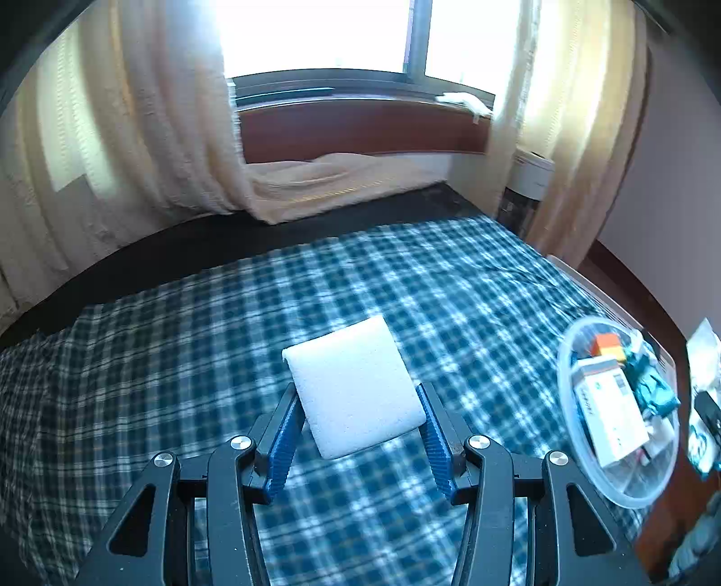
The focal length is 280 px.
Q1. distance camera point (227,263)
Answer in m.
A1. 0.313 meters

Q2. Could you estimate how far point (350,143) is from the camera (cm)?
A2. 41.2 centimeters

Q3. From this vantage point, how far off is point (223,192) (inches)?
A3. 11.8 inches

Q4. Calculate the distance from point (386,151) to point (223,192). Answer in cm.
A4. 31.4 centimeters

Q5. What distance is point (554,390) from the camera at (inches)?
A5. 8.6 inches

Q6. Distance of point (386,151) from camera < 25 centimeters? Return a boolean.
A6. false

